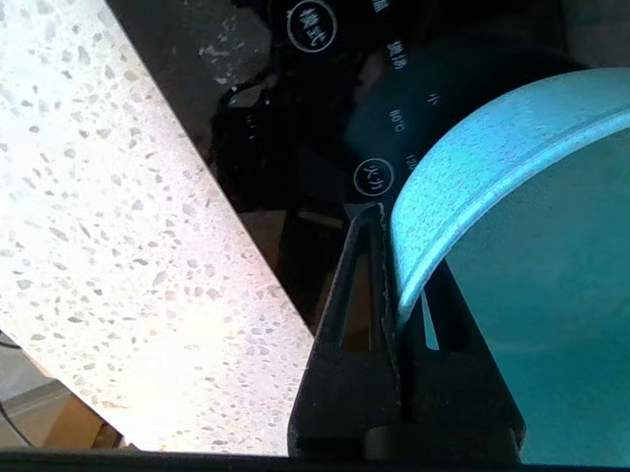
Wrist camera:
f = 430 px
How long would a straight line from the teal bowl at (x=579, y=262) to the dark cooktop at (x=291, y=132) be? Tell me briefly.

Just about 11.4 cm.

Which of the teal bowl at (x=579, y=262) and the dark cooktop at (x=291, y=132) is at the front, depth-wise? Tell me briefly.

Going with the dark cooktop.

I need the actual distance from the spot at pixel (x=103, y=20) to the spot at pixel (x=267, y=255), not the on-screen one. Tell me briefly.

Straight line: 7.8 cm.

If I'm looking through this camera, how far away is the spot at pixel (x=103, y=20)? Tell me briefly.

Somewhere near 11.0 cm.

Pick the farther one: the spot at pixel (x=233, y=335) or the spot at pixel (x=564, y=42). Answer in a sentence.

The spot at pixel (x=233, y=335) is the more distant one.

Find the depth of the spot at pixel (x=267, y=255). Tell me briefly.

Close to 14.3 cm.

